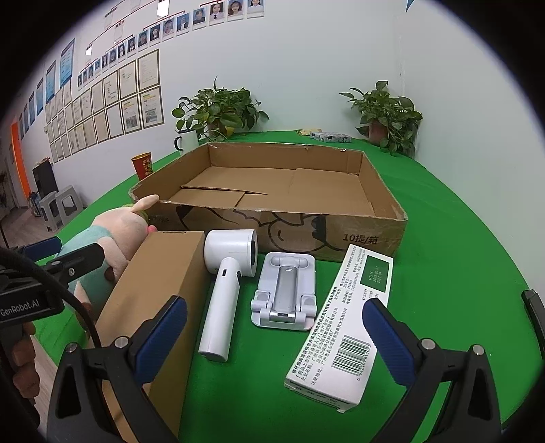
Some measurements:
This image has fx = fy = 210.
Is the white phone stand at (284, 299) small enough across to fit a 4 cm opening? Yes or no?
No
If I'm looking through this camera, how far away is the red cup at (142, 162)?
Depth: 54.2 cm.
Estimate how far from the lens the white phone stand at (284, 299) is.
20.2 cm.
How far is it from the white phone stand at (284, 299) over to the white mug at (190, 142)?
They're about 78.9 cm apart.
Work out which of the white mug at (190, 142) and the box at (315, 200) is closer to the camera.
Pretty sure it's the box.
